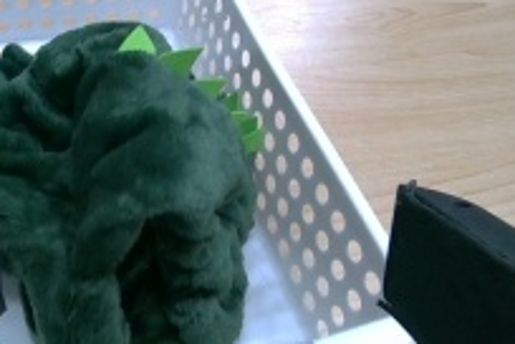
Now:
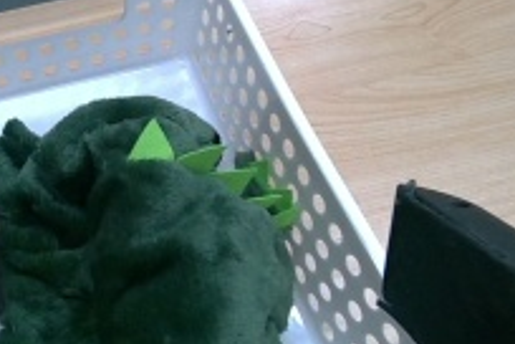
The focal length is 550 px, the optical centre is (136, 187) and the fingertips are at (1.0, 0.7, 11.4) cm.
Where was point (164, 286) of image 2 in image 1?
[139, 142]
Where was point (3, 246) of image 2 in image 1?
out of view
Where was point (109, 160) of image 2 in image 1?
[98, 56]
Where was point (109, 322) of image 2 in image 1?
[87, 178]
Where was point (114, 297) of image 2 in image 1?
[92, 162]
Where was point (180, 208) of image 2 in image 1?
[158, 93]
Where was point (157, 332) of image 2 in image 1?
[130, 177]
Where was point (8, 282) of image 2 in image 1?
out of view
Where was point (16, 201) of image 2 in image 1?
[8, 101]
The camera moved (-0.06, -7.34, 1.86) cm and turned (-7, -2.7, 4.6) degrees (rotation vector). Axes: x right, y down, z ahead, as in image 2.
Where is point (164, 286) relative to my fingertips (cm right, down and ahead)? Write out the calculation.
In image 1: (139, 142)
Lens distortion: small
With the camera's turn undone = (139, 142) rotated by (7, 2.7, -4.6) degrees = (159, 72)
Disparity in y = 72 - 286 = -214 px
Pixels from centre = 72 - 187 = -115 px
Depth = (focal length * move down - pixels from centre * move ahead) / disparity = (550 * (-7.34) - (-115) * 1.86) / (-214) = (-4037 - (-213.9)) / (-214) = -3823.1 / (-214) = 17.9 cm
Right of the camera = (x - centre x) * depth / focal length = (164 - 136) * 17.9 / 550 = 0.9 cm
Down from the camera = (y - centre y) * depth / focal length = (286 - 187) * 17.9 / 550 = 3.2 cm
From the fingertips = (right, down, depth) - fingertips = (0.9, 3.2, 17.9) - (1.0, 0.7, 11.4) = (-0.1, 2.5, 6.5) cm
Between the fingers? no
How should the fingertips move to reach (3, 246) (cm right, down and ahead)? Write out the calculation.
In image 1: out of view, so can't triangulate
Estimated depth: about 24.8 cm
Right of the camera = (x - centre x) * depth / focal length = (3 - 136) * 24.8 / 550 = -6.0 cm
Down from the camera = (y - centre y) * depth / focal length = (246 - 187) * 24.8 / 550 = 2.7 cm
From the fingertips = (right, down, depth) - fingertips = (-6.0, 2.7, 24.8) - (1.0, 0.7, 11.4) = (-7.0, 2.0, 13.4) cm
Between the fingers? no
